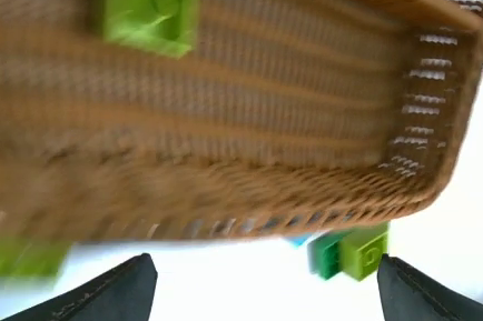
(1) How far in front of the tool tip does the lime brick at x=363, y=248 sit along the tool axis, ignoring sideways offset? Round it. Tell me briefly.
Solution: Approx. 0.10 meters.
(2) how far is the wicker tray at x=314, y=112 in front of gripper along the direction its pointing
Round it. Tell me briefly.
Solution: 0.14 meters along the approach axis.
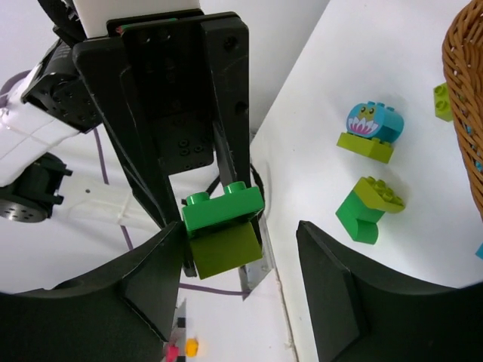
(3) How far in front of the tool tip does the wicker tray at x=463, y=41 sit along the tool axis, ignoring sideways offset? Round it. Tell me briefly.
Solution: Approx. 0.15 meters.
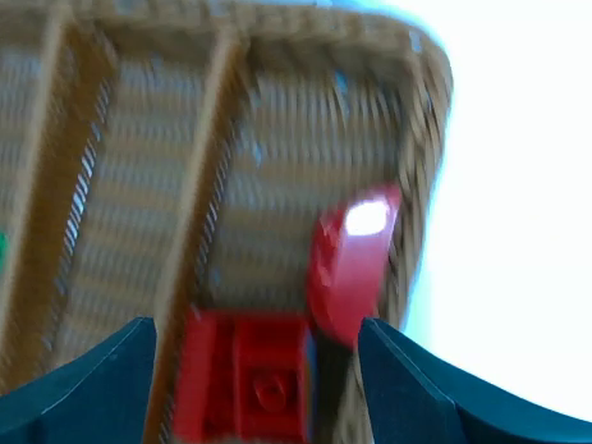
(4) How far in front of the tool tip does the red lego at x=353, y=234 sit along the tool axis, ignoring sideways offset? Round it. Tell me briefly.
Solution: Approx. 0.06 meters.
